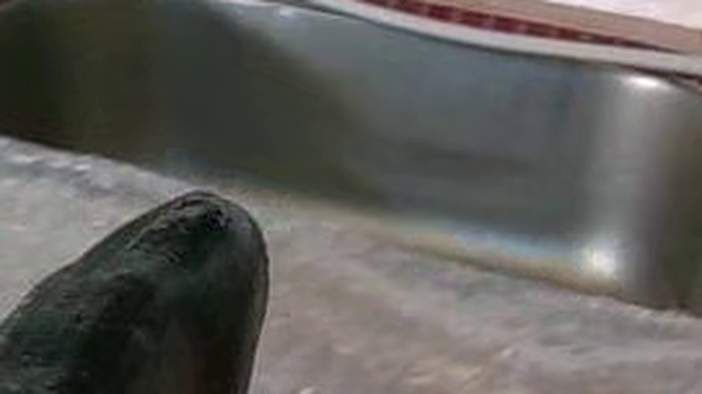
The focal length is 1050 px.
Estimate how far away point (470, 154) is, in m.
0.643
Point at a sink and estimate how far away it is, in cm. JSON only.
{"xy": [317, 128], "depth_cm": 65.2}
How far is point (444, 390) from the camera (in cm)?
23.4
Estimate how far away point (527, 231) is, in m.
0.653
